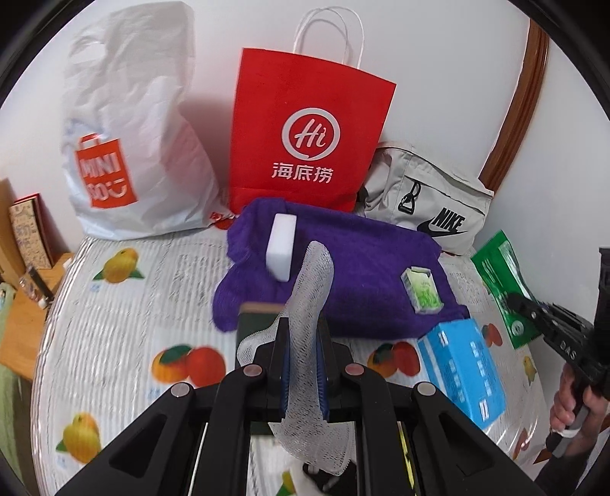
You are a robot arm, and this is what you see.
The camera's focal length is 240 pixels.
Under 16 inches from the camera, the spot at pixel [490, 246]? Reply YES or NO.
YES.
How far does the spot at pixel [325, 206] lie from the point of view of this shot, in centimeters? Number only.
40.6
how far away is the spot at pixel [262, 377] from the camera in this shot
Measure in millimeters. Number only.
72
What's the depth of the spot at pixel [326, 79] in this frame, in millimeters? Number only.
240
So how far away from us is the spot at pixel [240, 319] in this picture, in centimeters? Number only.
20.0
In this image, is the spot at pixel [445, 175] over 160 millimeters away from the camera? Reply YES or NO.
YES.
